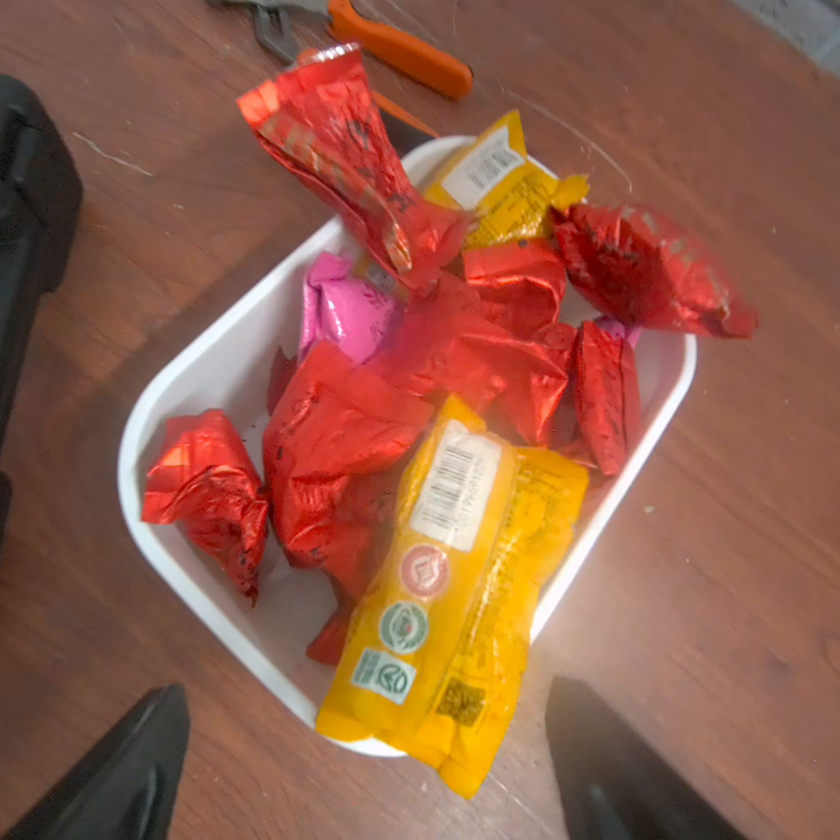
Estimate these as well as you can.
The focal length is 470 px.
After a quarter turn to the left, which edge would the white storage box located at (215,374) be closer to, the top or bottom? Answer in JSON. Answer: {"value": "bottom"}
Would cropping away the right half of the photo leave the red bag located at (206,488) in it? Answer in JSON. Answer: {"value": "yes"}
